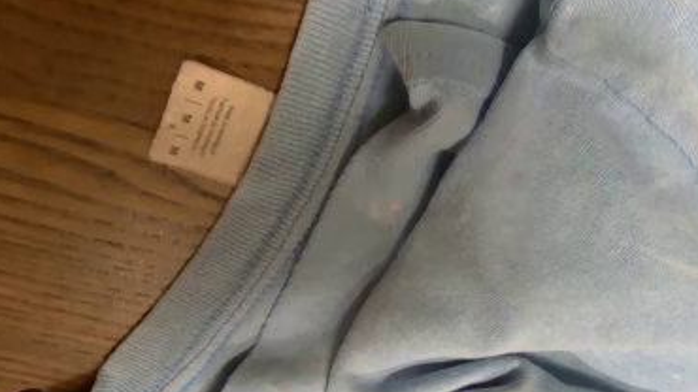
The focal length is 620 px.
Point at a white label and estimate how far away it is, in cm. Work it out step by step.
Pixel: (216, 114)
Endpoints: (194, 172), (229, 76)
Apparent size = √((229 − 194)² + (172 − 76)²) = 102 px
Actual size ≈ 2.6 cm
Depth = focal length × actual size ÷ apparent size = 620 × 2.6 ÷ 102 = 15.8 cm
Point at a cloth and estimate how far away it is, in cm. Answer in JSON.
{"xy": [589, 215], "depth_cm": 14.4}
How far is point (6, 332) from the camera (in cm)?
17.3
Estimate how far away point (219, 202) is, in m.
0.16
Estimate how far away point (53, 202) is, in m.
0.15
